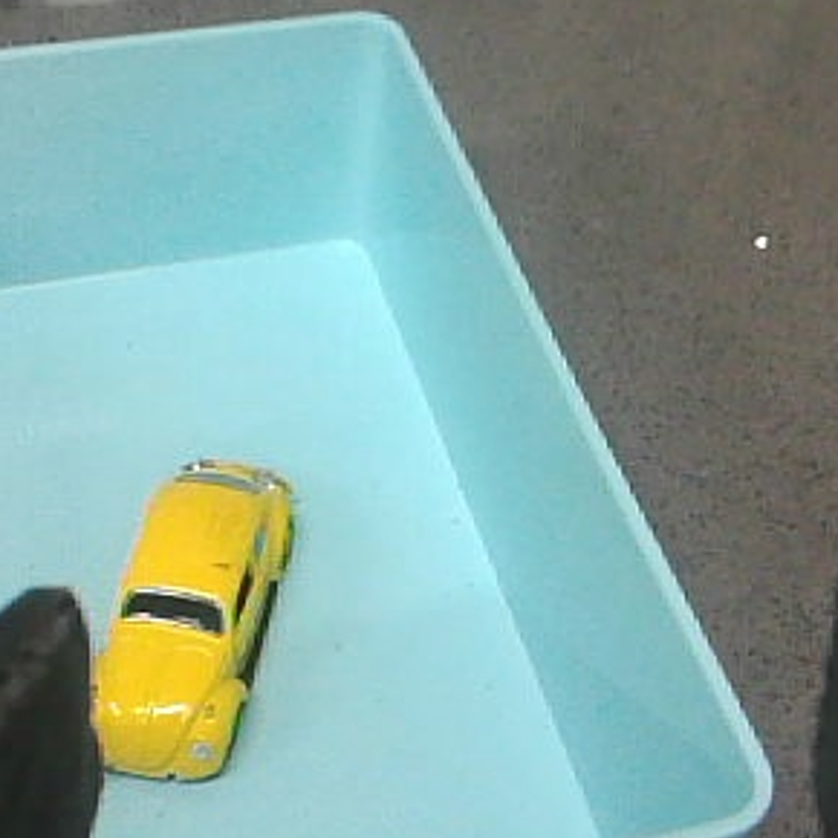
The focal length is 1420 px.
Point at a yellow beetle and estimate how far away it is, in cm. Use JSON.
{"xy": [209, 559], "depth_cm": 41.9}
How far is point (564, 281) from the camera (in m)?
0.58
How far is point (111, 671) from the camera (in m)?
0.40
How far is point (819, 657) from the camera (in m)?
0.47
